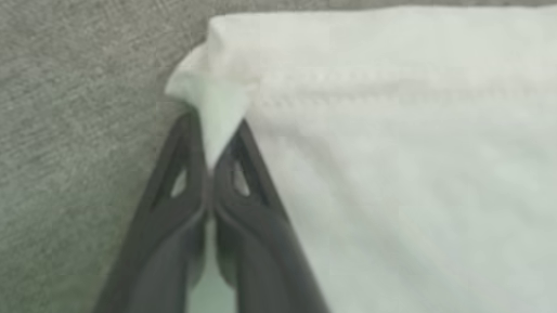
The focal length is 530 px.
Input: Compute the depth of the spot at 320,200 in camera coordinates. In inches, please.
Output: 3.9 inches.
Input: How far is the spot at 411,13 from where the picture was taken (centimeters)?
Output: 9.8 centimeters.
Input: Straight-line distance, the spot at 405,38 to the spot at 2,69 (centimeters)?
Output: 7.1 centimeters.
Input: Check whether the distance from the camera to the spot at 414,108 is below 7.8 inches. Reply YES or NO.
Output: YES.
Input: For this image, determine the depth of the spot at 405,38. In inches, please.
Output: 3.8 inches.
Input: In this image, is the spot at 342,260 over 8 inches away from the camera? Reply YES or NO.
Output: NO.
